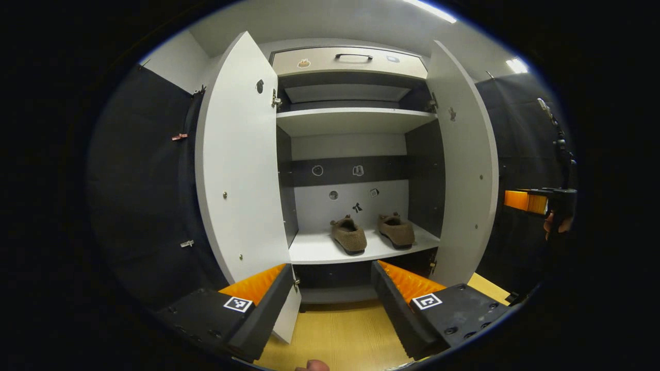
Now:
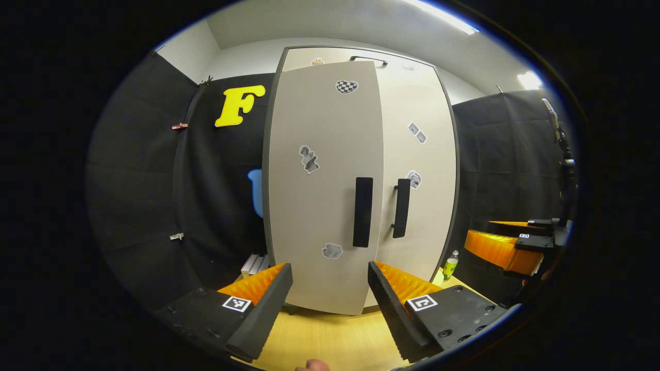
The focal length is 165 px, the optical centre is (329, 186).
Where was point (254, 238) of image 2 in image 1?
hidden
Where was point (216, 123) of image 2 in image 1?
hidden
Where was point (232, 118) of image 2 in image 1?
hidden
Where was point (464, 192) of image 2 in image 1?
hidden
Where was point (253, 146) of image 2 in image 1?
hidden
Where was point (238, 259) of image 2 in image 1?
hidden
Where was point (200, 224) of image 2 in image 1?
hidden
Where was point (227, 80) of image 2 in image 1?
hidden
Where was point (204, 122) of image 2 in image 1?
hidden
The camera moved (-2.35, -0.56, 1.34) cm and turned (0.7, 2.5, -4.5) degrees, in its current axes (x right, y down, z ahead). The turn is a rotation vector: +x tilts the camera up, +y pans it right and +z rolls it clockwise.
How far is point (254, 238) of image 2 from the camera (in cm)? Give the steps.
In image 1: hidden, so can't triangulate
Depth ~ 85.9 cm
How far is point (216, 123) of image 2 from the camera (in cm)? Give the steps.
In image 1: hidden, so can't triangulate
Depth ~ 74.6 cm
